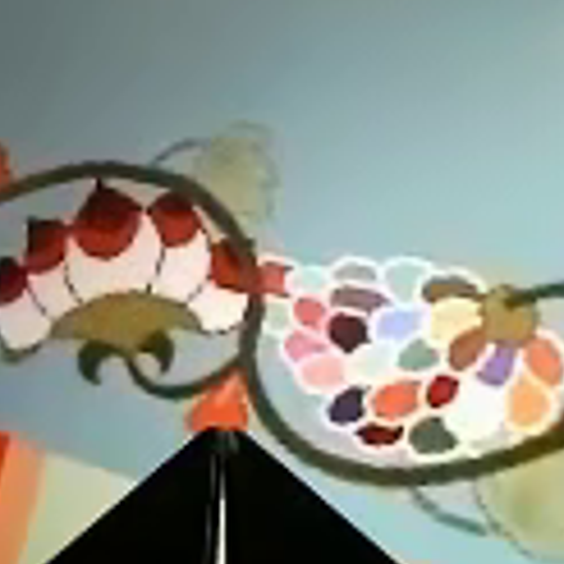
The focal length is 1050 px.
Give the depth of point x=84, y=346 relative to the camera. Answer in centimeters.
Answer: About 40.7 centimeters.
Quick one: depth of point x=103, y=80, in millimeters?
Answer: About 425 millimeters.
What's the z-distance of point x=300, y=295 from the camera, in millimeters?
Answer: About 385 millimeters.
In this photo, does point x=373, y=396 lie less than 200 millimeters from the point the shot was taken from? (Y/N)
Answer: N.
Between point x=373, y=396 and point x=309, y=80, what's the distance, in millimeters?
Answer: About 121 millimeters.
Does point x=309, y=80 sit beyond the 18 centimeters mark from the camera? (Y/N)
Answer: Y.
